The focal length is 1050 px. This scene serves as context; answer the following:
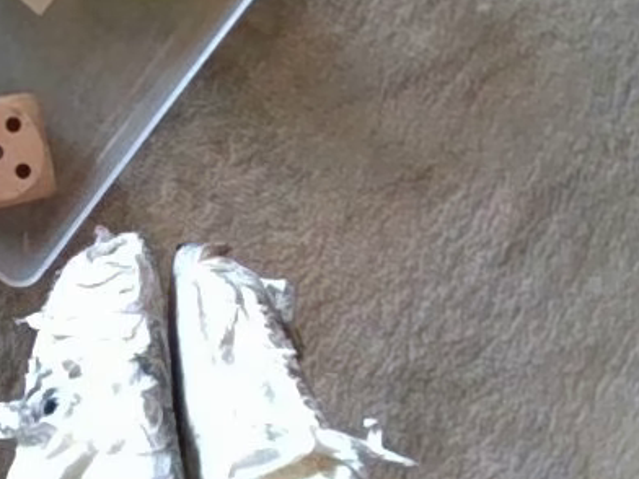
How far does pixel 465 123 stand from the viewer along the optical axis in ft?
1.934

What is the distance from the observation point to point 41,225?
19.80 inches

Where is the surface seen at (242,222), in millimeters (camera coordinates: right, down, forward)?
(-44, -9, 566)

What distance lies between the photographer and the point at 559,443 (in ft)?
2.040

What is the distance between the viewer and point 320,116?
0.571m

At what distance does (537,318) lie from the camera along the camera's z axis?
0.610 m

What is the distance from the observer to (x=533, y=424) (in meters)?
0.617

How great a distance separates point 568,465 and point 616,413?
0.039 metres

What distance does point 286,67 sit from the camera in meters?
0.565

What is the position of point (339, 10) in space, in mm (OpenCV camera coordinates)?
(6, -117, 569)

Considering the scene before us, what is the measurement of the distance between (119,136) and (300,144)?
0.096 meters

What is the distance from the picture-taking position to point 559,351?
61.5 centimetres

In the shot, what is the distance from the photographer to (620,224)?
0.616m

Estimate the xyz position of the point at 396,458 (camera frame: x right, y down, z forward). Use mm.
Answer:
(40, 122, 597)
